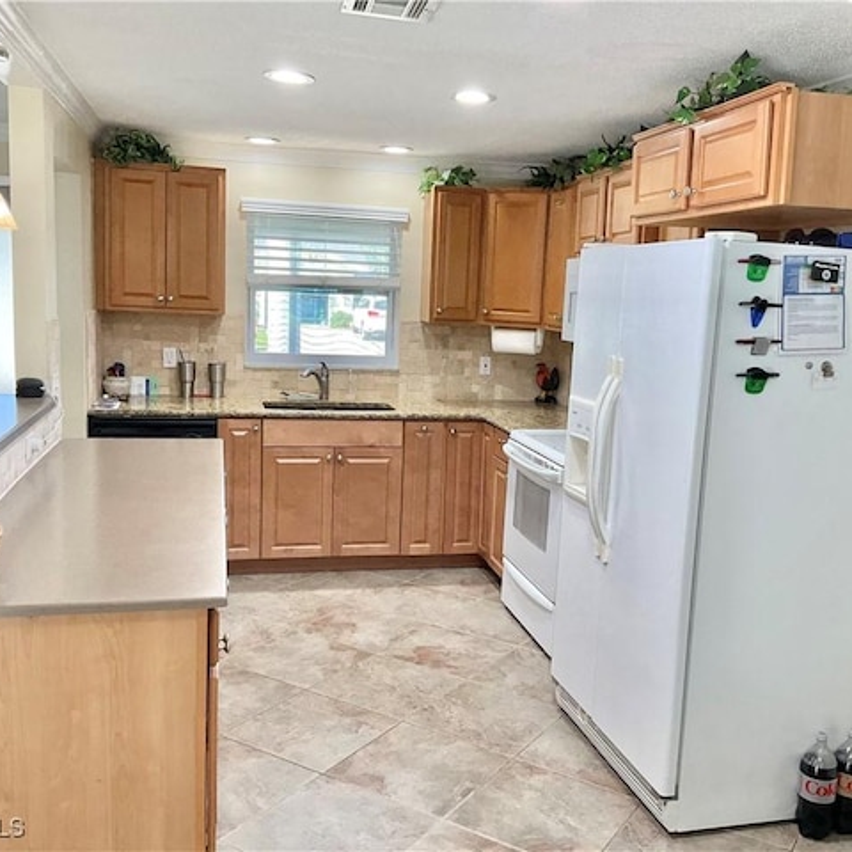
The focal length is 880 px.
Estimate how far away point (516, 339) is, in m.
5.12
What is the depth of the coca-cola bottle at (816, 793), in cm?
258.8
